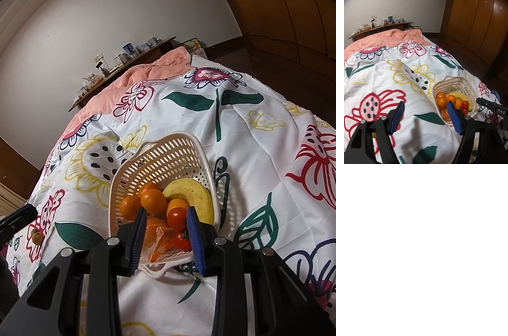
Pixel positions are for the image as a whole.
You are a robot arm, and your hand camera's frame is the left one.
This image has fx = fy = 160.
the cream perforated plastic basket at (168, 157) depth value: 24.4 cm
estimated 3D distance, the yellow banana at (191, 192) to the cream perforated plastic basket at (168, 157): 7.1 cm
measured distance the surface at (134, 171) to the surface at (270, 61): 220.6 cm
